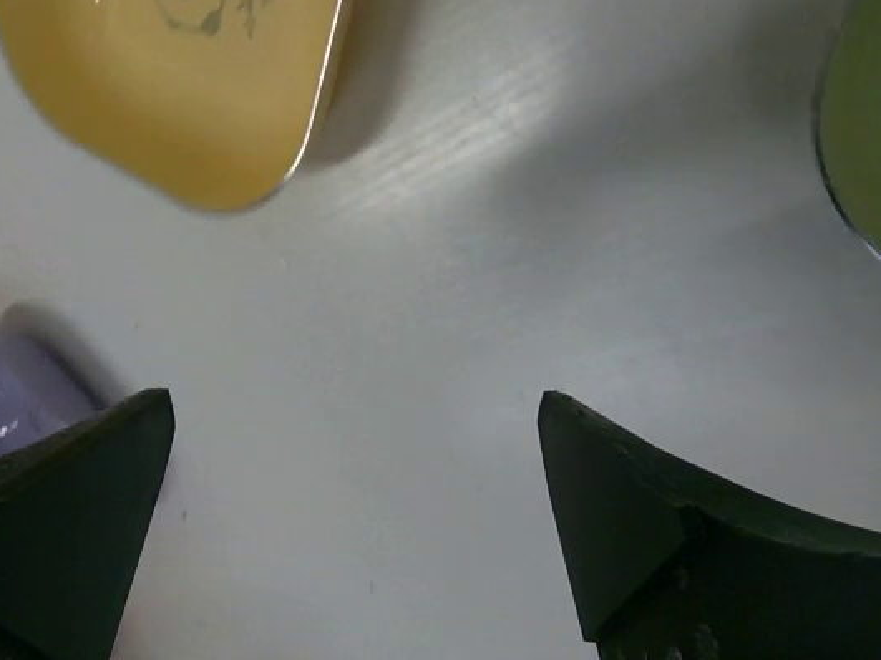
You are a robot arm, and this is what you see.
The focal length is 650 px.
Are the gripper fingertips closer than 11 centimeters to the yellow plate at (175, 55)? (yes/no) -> no
